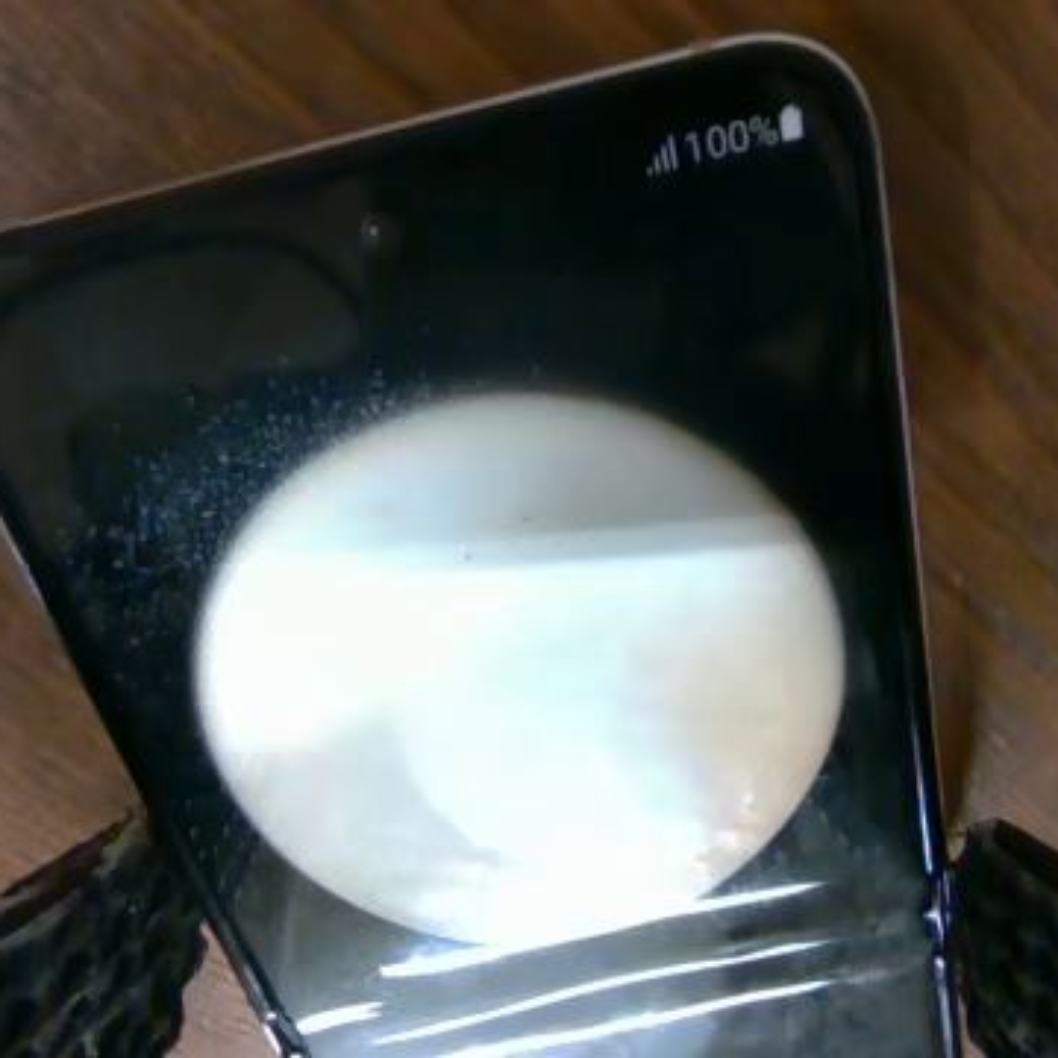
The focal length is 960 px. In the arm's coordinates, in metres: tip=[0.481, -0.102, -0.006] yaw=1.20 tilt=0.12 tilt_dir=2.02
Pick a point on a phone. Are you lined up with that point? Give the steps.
Phone: pixel (583, 245)
Where the gripper would land: (585, 867)
Offset right in the image ≈ -0.001 m
Offset up in the image ≈ 0.060 m
Image right, in the arm's axes = (cos(yaw), sin(yaw)) = (cos(1.20), sin(1.20)) = (0.362, 0.932)
Image up, in the arm's axes = (-sin(yaw), cos(yaw)) = (-0.932, 0.362)
Move = offset right × image right + offset up × image up = -0.001 × (0.362, 0.932) + 0.060 × (-0.932, 0.362) = (-0.056, 0.021) m
New position = tip + move = (0.481, -0.102) + (-0.056, 0.021) = (0.425, -0.081) m
Length of the move = √((-0.056)² + 0.021²) = 0.060 m
Lined up (within 0.02 m)? 0.060 ≥ 0.02, so no
